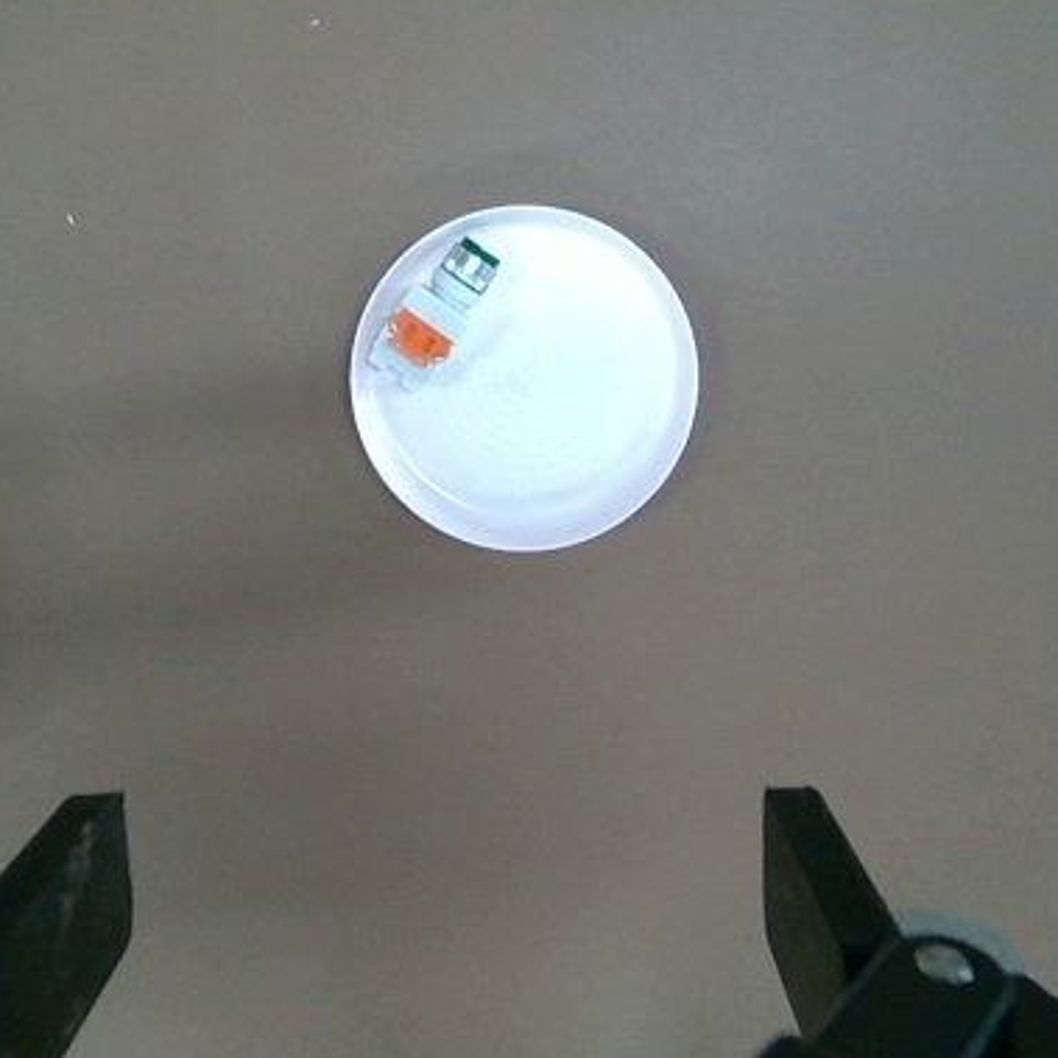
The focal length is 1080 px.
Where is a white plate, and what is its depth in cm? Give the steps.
Location: (545, 434)
Edges: (350, 378), (696, 378)
Apparent size = 696 - 350 = 346 px
Real size ~ 18.5 cm
Depth = focal length * real size / apparent size = 1080 * 18.5 / 346 = 57.7 cm
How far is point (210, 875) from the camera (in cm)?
63.0
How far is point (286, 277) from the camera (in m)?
0.58
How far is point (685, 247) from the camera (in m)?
0.58
